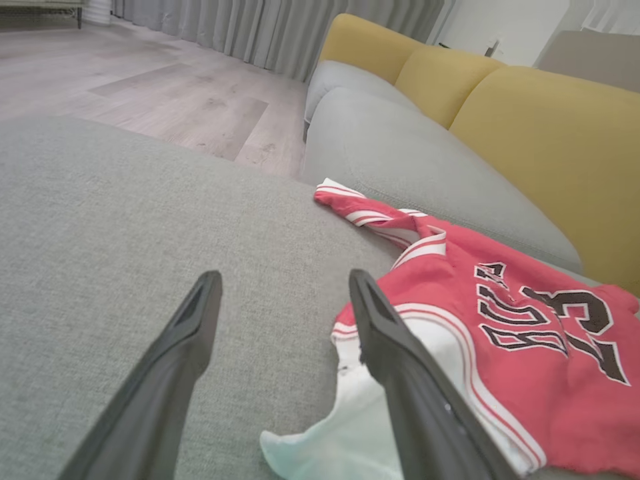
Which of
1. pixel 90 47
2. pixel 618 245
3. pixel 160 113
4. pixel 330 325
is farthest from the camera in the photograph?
pixel 90 47

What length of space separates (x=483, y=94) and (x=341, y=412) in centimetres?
159.2

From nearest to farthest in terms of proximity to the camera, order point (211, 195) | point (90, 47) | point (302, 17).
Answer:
point (211, 195) < point (90, 47) < point (302, 17)

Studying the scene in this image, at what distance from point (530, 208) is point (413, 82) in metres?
1.616

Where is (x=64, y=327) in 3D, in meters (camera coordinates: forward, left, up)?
(0.145, 0.126, -0.043)

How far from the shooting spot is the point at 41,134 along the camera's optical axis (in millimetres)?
279

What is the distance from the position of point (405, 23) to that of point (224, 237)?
11.960 ft

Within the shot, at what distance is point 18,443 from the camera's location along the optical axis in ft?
0.337

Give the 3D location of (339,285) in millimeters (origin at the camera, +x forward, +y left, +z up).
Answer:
(248, -14, -34)

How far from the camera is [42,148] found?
25.9cm

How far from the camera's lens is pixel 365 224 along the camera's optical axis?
1.078 feet

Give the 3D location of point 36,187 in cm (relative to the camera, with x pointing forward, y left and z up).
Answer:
(21.7, 20.8, 4.0)

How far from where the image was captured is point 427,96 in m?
1.891

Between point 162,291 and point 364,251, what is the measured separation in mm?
177

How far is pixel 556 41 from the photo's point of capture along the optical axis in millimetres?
1583

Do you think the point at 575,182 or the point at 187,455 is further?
the point at 575,182

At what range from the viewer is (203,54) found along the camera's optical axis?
280.2 cm

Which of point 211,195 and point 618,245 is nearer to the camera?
point 211,195

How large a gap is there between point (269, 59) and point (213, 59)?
0.671m

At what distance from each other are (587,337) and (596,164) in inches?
28.41

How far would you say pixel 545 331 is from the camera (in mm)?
257

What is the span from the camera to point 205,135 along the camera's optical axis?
1.370 meters
